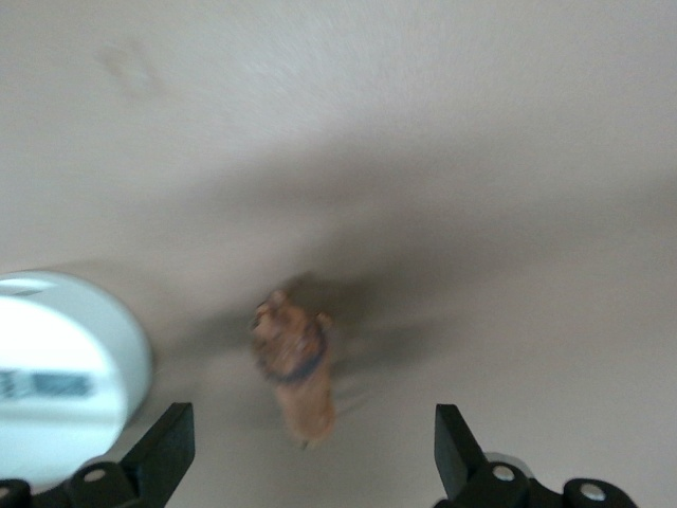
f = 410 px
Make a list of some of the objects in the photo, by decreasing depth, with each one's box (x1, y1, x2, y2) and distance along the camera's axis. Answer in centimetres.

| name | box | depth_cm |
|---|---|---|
| white round container | [0, 271, 151, 488] | 22.0 |
| brown dog figurine | [252, 290, 335, 448] | 18.5 |

